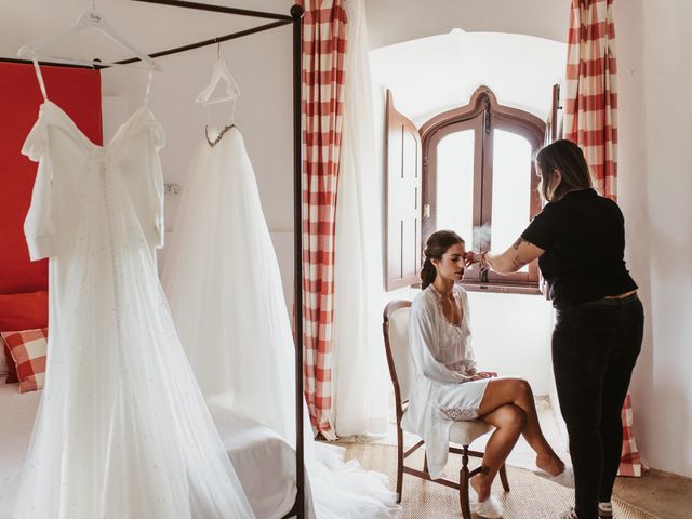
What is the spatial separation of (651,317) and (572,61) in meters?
1.32

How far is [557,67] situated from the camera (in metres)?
3.87

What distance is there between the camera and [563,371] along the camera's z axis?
2.31m

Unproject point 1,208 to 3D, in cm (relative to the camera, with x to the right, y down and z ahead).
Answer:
(-187, -28, 338)

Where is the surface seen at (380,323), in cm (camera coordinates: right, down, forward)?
(21, 39, 377)

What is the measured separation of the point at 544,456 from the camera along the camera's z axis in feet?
8.39

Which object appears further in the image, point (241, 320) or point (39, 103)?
point (39, 103)

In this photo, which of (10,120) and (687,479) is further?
(10,120)

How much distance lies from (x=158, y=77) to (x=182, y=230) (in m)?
1.55

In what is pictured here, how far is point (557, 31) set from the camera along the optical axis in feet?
10.9

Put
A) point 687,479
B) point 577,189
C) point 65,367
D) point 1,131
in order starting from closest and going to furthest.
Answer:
1. point 65,367
2. point 577,189
3. point 687,479
4. point 1,131

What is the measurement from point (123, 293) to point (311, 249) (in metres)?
1.83

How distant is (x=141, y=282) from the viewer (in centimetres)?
191

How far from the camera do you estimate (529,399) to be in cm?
261

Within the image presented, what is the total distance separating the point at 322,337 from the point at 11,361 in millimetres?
1592

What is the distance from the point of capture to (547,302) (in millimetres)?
4445

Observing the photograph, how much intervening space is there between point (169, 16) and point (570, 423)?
3.20 m

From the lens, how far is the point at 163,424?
1778 millimetres

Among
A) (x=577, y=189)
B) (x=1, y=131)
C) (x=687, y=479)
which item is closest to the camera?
(x=577, y=189)

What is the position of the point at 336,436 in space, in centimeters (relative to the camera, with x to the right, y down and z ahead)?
(-5, 105, 370)

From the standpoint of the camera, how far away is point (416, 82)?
4418 millimetres

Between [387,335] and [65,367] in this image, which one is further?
[387,335]

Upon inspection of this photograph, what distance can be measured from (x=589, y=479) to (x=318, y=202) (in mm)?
2033
